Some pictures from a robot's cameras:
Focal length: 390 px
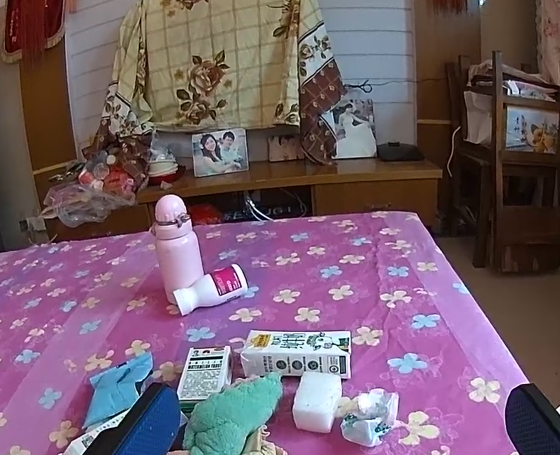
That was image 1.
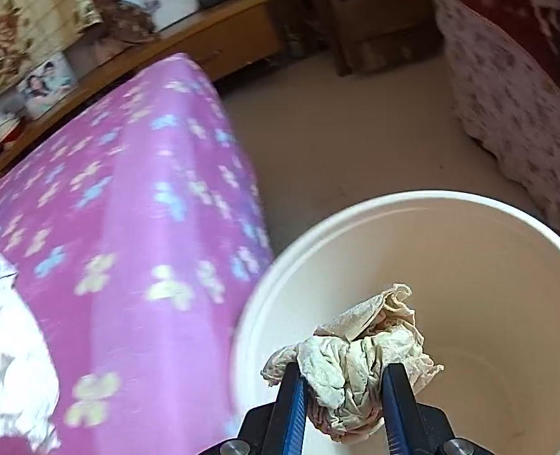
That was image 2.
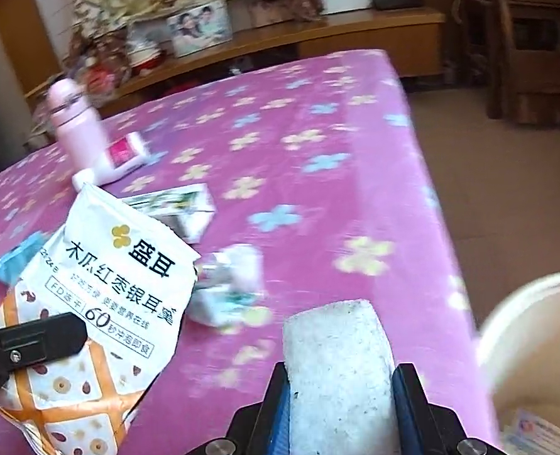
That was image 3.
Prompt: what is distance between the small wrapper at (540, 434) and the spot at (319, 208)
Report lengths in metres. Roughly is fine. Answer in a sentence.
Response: The small wrapper at (540, 434) and the spot at (319, 208) are 0.39 m apart.

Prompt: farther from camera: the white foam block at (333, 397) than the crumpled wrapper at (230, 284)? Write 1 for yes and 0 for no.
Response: 0

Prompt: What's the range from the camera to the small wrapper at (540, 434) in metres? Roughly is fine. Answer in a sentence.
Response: In camera coordinates, the small wrapper at (540, 434) has a depth of 0.35 m.

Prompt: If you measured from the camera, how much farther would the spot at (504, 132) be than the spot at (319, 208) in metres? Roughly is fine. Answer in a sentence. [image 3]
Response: The camera's distance to the spot at (504, 132) is greater than its distance to the spot at (319, 208) by 0.84 m.

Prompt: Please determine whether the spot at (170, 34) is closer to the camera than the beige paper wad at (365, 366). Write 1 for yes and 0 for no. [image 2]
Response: 0

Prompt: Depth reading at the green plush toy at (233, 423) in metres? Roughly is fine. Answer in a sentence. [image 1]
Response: Relative to the camera, the green plush toy at (233, 423) sits at a depth of 0.28 m.

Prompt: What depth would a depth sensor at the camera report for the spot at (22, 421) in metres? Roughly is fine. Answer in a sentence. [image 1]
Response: The depth at the spot at (22, 421) is 0.36 m.

